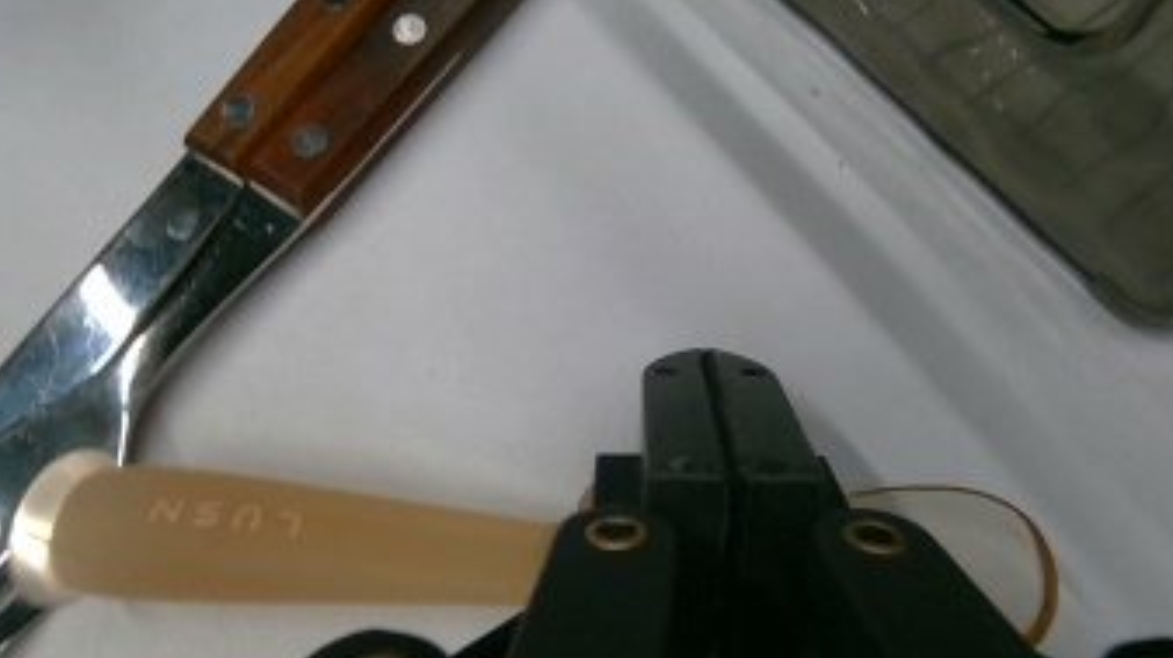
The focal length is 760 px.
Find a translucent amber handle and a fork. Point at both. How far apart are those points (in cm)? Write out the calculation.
Translucent amber handle: pixel (137, 534), depth ≈ 9.6 cm
Fork: pixel (332, 85), depth ≈ 12.7 cm
Difference in the image plane ≈ 6.9 cm
Depth difference = 12.7 - 9.6 = 3.1 cm
Distance = sqrt(difference in the image plane^2 + depth difference^2) = sqrt(6.9^2 + 3.1^2) = 7.6 cm
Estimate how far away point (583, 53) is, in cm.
13.9
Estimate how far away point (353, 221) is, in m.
0.130
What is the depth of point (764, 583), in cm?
7.2
